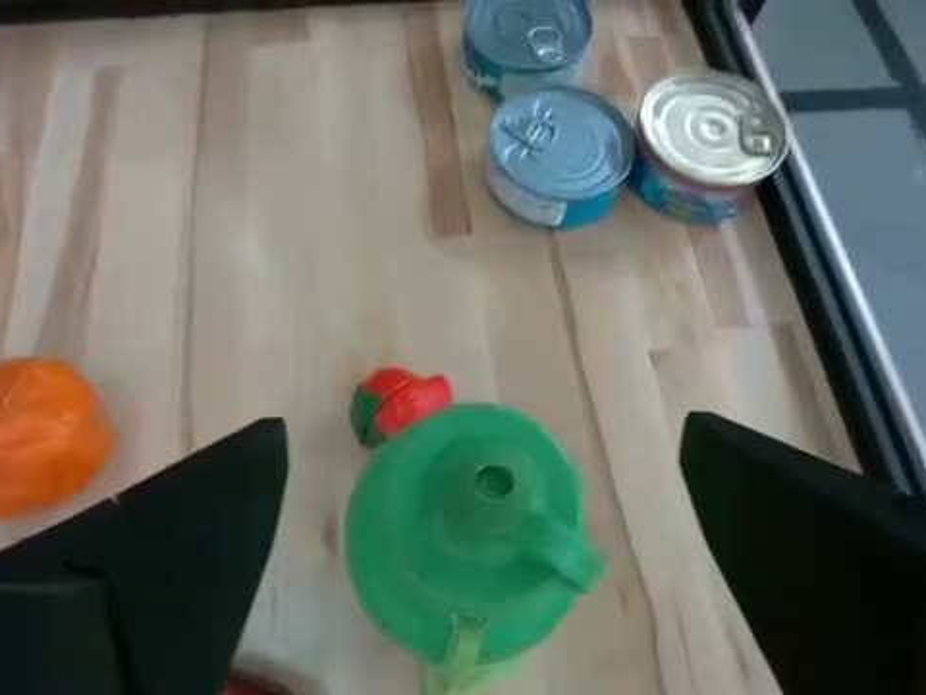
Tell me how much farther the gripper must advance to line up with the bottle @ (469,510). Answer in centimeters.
1.3 cm

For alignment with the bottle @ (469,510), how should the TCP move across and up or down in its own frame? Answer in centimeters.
Left: 0.5 cm; down: 2.1 cm

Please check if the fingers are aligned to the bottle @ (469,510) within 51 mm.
Yes

